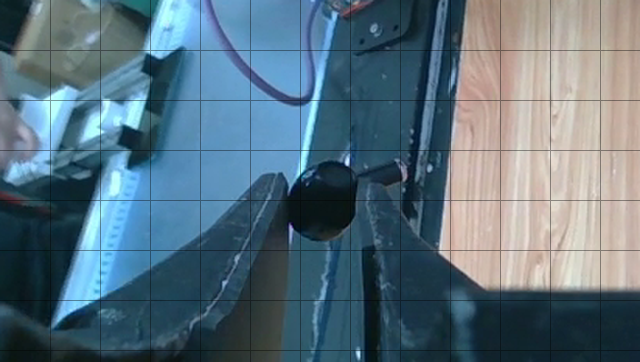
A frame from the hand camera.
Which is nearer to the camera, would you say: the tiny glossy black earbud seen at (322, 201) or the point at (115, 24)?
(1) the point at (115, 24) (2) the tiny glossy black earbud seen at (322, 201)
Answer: 2
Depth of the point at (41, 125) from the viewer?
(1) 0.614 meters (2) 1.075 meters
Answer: 2
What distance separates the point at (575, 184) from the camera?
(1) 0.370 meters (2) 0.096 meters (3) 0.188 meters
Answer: 1
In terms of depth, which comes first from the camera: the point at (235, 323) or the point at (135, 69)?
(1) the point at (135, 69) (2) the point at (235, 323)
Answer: 2
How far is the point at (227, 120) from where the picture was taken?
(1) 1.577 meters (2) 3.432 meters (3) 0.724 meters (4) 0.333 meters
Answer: 3
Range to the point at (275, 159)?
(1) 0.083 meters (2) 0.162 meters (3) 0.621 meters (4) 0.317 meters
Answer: 3
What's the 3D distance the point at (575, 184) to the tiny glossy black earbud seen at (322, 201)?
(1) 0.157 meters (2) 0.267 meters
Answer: 2
